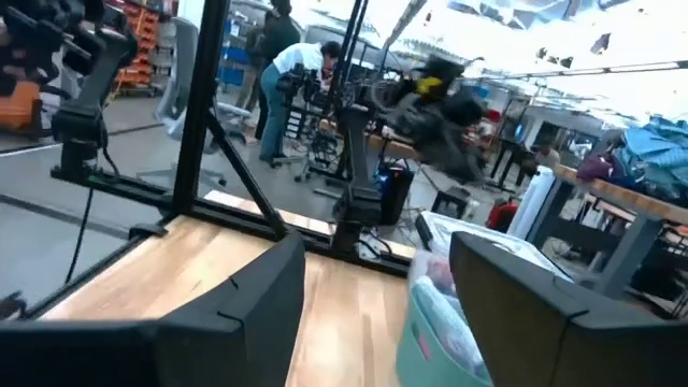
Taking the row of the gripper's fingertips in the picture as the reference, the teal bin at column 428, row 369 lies below it.
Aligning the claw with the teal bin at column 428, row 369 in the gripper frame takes 3 inches to the right and 11 inches down.
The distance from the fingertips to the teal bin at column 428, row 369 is 14 inches.
